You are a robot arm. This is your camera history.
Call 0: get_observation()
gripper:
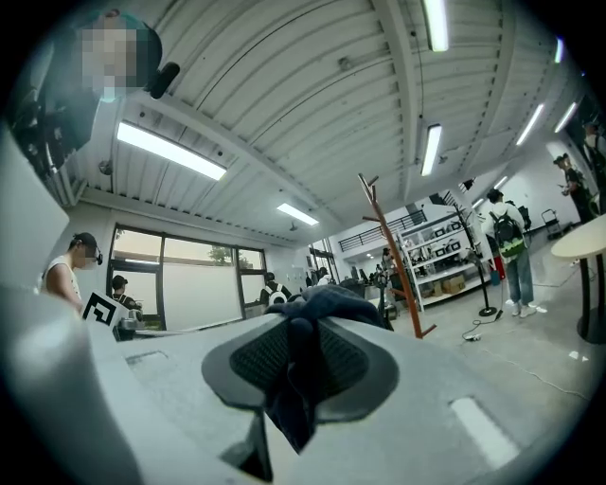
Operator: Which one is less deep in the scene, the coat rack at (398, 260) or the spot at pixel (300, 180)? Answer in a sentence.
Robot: The coat rack at (398, 260) is nearer.
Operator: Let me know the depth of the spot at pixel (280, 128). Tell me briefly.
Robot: About 1.36m from the camera.
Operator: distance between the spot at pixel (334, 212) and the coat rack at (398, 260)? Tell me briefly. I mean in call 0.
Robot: About 3.16m, straight-line.
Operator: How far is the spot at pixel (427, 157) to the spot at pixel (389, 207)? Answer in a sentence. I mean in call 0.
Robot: I get 2.13m.
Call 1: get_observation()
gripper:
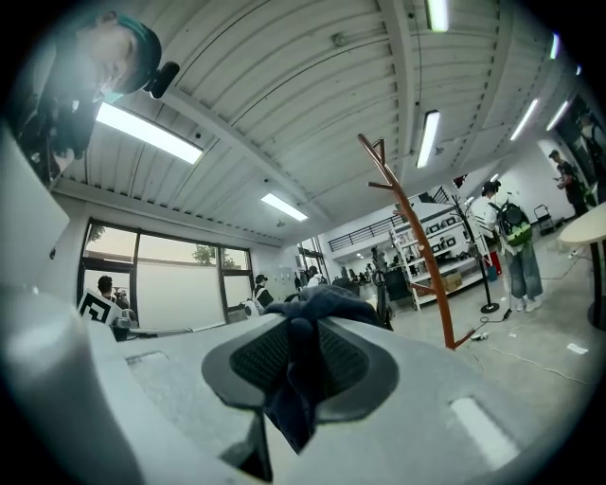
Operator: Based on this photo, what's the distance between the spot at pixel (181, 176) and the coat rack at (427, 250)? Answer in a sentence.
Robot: They're about 2.56m apart.
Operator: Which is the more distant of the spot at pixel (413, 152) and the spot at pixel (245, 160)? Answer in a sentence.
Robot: The farther one is the spot at pixel (413, 152).
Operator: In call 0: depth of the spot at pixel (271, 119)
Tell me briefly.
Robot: About 1.23m.
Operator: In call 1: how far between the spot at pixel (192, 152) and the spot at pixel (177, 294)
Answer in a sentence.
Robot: That's roughly 2.53m.
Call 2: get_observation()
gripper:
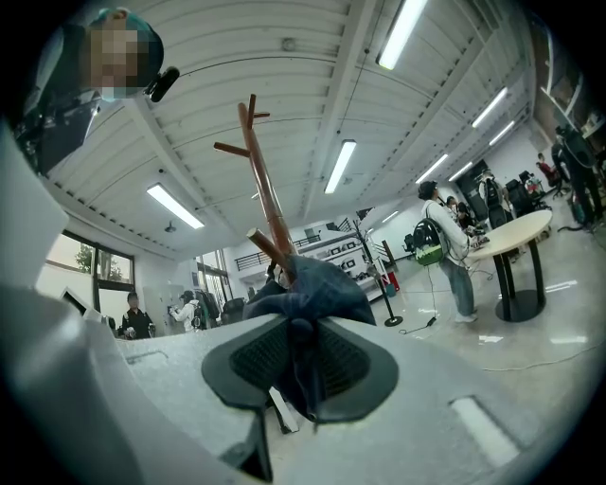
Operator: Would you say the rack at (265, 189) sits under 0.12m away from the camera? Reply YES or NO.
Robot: NO
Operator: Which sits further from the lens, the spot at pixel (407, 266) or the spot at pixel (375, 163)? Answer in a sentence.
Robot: The spot at pixel (407, 266) is more distant.
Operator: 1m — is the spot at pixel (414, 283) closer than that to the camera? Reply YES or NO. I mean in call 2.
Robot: NO
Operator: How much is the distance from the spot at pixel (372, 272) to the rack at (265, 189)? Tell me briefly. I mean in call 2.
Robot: Looks like 2.02m.
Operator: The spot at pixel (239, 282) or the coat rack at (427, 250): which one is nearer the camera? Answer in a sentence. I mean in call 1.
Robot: The coat rack at (427, 250) is closer.
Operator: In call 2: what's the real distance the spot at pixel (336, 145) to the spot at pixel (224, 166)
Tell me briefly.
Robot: 1.70m or so.
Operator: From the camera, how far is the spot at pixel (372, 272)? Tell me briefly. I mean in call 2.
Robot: 1.92m or so.
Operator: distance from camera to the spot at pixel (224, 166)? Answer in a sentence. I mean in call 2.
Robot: I'd say 1.67m.
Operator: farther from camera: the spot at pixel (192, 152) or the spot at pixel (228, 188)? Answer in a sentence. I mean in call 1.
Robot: That would be the spot at pixel (228, 188).
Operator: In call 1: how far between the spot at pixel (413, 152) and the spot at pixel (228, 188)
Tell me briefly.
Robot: Roughly 3.23m in a straight line.
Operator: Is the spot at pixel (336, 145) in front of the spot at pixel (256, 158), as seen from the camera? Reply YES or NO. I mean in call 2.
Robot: NO
